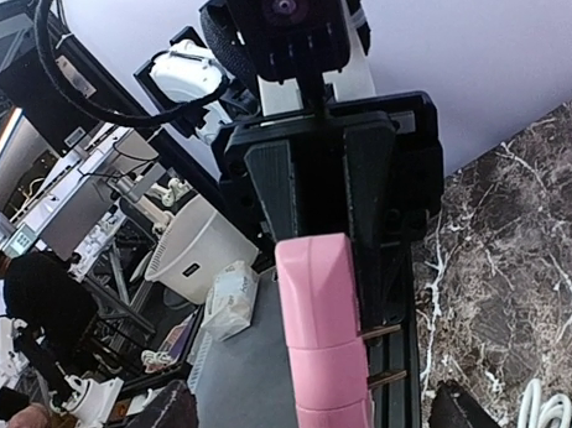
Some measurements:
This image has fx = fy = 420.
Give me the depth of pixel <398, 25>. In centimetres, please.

57.8 cm.

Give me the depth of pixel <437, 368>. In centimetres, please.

41.9 cm.

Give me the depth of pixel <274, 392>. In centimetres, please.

58.7 cm.

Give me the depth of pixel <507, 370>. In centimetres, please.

35.3 cm.

